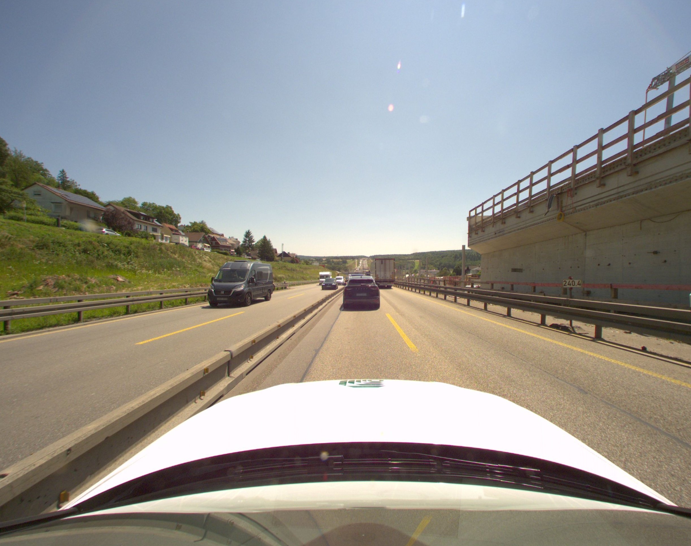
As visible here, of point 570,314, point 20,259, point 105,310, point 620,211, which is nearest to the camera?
point 570,314

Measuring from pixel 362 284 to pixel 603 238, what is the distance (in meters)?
9.91

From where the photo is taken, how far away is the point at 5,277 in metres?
21.5

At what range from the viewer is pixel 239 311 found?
1286cm

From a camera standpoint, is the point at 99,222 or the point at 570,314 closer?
the point at 570,314

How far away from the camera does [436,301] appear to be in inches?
647

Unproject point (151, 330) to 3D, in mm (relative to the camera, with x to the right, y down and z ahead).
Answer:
(-5810, 1709, 8498)

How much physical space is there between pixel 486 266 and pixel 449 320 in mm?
13684

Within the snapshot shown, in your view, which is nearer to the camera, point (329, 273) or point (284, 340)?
point (284, 340)

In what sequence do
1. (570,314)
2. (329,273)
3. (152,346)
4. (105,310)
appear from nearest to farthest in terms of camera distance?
(152,346)
(570,314)
(105,310)
(329,273)

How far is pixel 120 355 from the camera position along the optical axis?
5.73 metres

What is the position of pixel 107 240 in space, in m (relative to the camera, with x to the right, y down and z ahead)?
(-34.39, -4.69, 41.53)

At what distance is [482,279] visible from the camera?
21.3m

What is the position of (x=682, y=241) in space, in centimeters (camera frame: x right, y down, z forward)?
(1014, -92, 774)

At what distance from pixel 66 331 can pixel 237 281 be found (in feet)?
24.5

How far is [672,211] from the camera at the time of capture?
26.2ft

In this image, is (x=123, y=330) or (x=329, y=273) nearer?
(x=123, y=330)

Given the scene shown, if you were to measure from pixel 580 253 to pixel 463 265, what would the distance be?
14.9 metres

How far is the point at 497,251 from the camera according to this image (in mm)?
18876

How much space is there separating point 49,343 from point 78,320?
13.8 feet

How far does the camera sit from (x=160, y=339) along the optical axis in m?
7.25

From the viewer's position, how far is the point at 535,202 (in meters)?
13.1

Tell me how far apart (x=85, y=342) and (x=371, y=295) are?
945 centimetres
